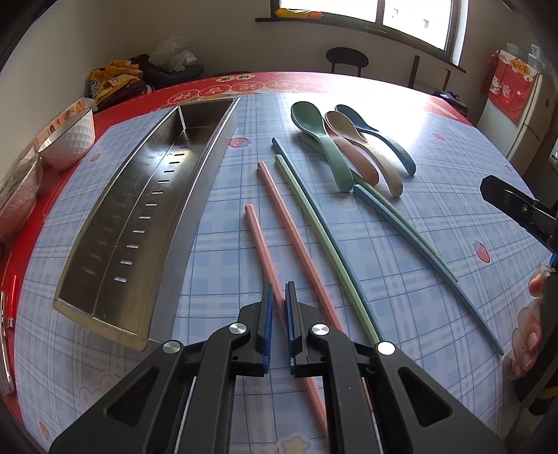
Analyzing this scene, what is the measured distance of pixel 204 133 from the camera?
254 mm

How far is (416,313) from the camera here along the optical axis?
0.400 ft

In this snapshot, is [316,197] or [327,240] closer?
[327,240]

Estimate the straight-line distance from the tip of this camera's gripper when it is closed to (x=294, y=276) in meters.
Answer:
0.018

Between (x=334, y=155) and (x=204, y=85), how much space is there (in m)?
0.432

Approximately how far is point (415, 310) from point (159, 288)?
0.165m

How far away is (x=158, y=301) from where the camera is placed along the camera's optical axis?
0.097 metres

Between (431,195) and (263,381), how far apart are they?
23.6cm

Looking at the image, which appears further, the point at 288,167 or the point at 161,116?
the point at 161,116

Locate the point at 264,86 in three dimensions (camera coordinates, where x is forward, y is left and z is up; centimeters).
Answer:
(37.9, 2.7, 30.9)

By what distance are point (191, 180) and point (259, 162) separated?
0.262 feet

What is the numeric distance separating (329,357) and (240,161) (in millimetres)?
201

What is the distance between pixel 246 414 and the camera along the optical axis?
0.295 feet

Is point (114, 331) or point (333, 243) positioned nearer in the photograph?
point (114, 331)

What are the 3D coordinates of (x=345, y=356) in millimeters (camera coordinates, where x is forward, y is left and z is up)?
(61, -23, -42)

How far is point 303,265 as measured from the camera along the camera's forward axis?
0.145 metres

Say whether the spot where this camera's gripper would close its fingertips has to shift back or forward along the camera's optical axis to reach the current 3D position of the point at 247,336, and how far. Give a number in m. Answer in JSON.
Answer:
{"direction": "back", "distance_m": 0.056}

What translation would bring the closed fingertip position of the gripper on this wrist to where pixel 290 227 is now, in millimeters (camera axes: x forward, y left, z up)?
(28, -10, 38)

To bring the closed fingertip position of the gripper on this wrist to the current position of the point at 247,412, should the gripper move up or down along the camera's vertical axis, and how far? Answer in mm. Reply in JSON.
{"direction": "down", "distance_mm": 69}

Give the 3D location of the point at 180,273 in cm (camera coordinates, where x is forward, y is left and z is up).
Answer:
(13.2, 6.5, -2.7)

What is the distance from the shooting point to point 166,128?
0.725ft

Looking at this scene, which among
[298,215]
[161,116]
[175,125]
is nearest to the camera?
[298,215]

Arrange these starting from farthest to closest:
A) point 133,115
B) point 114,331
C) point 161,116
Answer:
1. point 133,115
2. point 161,116
3. point 114,331

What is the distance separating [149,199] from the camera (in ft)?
0.610

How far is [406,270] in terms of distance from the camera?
0.466 feet

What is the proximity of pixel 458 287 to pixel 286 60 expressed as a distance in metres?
1.302

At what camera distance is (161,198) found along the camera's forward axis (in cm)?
18.6
